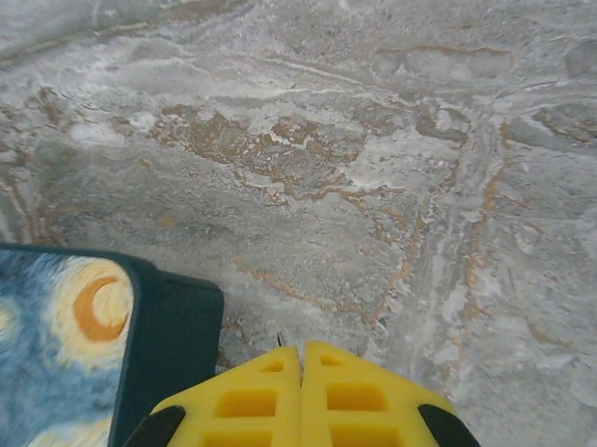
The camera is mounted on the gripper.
From where the picture was taken, pixel column 575, row 221 is about 16.8 centimeters away.
From pixel column 330, row 406 to pixel column 239, row 134 it is 16.5 centimeters.
The straight-line distance between pixel column 575, row 221 and pixel column 64, row 36 is 31.7 centimeters.
Pixel column 355, row 253 and pixel column 322, row 421 sit about 12.5 centimeters from each other.
Comparing pixel column 322, row 421 and pixel column 239, row 134, the smaller distance from the camera belongs to pixel column 322, row 421.
Of pixel column 330, row 406 and pixel column 191, row 105, the one with the larger depth is pixel column 191, row 105.
